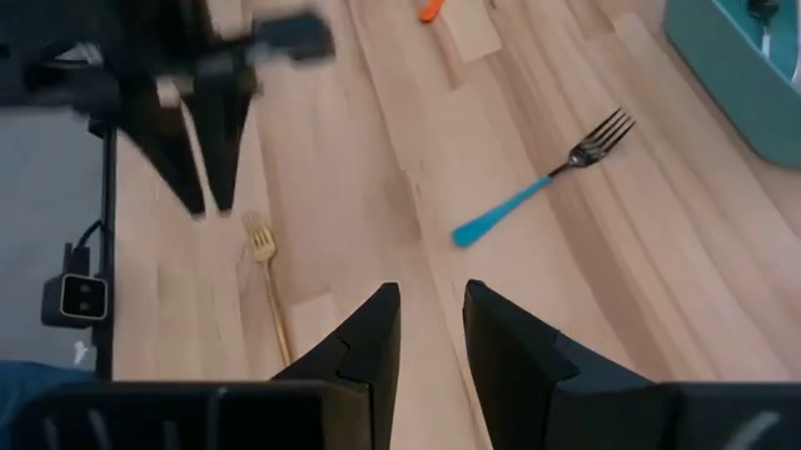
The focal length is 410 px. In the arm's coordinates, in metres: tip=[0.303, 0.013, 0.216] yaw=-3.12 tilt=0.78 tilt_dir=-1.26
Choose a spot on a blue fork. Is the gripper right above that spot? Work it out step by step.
Blue fork: pixel (507, 205)
Where the gripper would land: (493, 355)
Gap right in the image ~ 0.023 m
Gap up in the image ~ 0.122 m
Image right, in the arm's axes = (cos(yaw), sin(yaw)) = (cos(-3.12), sin(-3.12)) = (-1.000, -0.022)
Image up, in the arm's axes = (-sin(yaw), cos(yaw)) = (0.022, -1.000)
Move = gap right * image right + gap up * image up = 0.023 * (-1.000, -0.022) + 0.122 * (0.022, -1.000) = (-0.020, -0.123) m
Target = tip + move = (0.303, 0.013) + (-0.020, -0.123) = (0.283, -0.110) m
Length of the move = sqrt((-0.020)**2 + (-0.123)**2) = 0.125 m
Lined up (within 0.02 m)? 0.125 >= 0.02, so no
